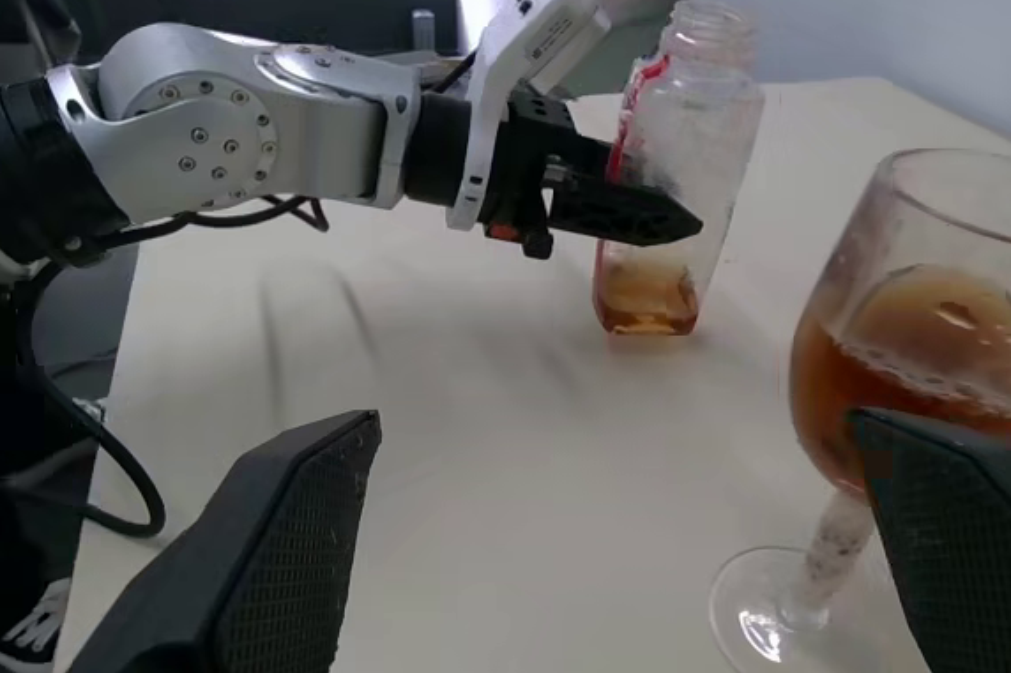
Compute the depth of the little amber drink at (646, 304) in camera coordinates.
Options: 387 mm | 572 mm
387 mm
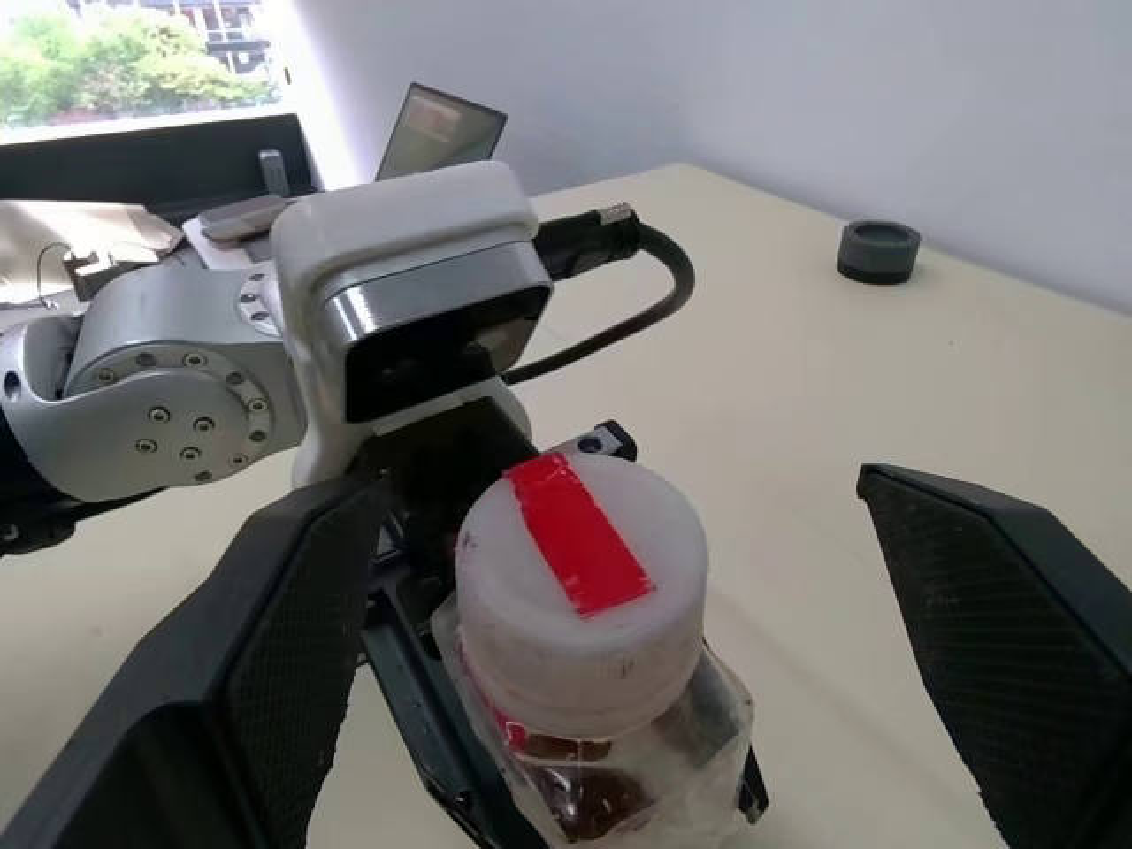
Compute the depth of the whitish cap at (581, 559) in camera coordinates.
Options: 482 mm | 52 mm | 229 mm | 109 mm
109 mm
